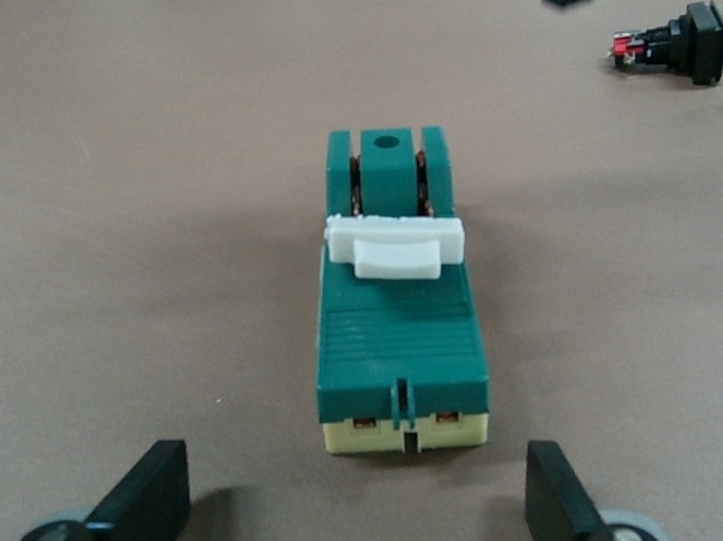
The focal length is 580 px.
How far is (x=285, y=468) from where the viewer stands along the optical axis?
0.158 m

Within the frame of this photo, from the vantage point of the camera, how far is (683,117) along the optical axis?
0.295 m

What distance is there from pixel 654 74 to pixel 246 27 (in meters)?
0.296

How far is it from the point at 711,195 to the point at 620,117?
0.258ft

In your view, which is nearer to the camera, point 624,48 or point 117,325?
point 117,325

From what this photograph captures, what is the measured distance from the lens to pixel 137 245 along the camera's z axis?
0.240 meters

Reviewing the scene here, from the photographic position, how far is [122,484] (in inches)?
5.16

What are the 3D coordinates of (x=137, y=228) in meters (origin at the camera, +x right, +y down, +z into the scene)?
(-0.094, -0.018, 0.250)

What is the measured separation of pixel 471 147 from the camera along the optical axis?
0.284 meters

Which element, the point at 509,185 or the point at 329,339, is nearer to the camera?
the point at 329,339

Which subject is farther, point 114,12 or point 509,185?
point 114,12

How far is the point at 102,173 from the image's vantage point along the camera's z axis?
0.289 meters

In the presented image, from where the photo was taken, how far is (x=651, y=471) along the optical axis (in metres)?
0.147

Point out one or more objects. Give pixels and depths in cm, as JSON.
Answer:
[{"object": "load switch", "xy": [396, 318], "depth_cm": 15.6}]

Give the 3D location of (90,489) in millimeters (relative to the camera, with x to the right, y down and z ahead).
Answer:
(-71, 58, 158)

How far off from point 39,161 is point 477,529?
0.912 ft

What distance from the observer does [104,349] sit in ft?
0.645
